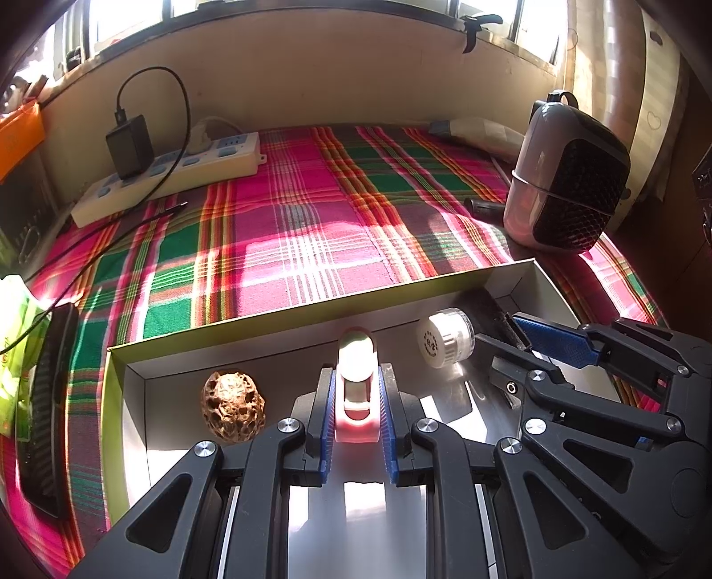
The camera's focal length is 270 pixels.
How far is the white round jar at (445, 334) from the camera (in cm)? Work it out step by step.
Physical size ≈ 2.5 cm
Endpoints: (437, 312), (455, 363)
Apparent size = √((455 - 437)² + (363 - 312)²) = 54 px
Depth = focal length × physical size / apparent size = 270 × 2.5 / 54 = 12.5 cm
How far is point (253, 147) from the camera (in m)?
0.233
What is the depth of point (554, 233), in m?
0.180
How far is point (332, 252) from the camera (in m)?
0.182
